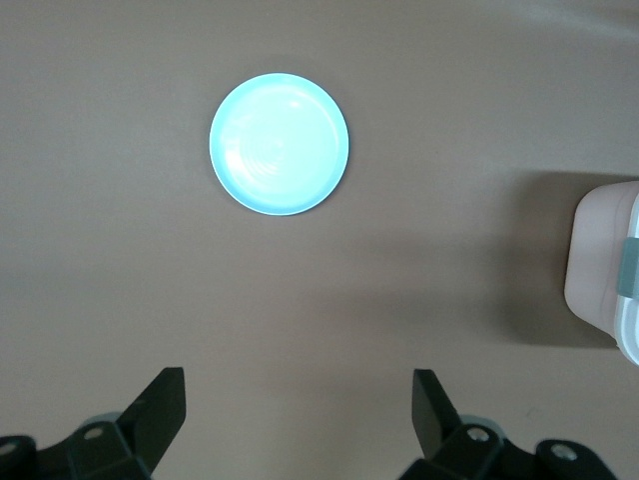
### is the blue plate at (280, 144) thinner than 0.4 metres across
Yes

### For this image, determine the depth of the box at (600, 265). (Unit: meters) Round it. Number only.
0.48

